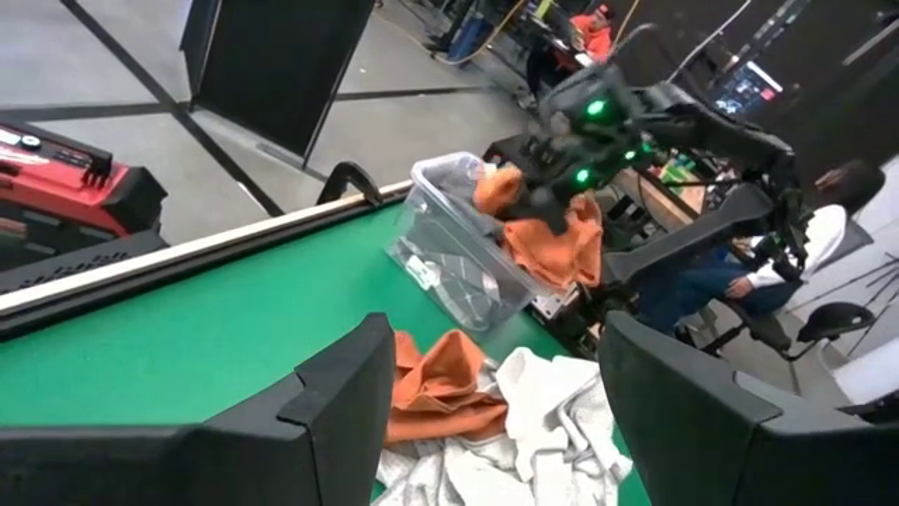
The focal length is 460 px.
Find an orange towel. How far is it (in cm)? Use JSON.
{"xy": [441, 408], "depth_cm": 44.9}
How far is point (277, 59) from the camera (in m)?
1.795
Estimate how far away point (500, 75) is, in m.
4.875
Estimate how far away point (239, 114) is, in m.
1.949
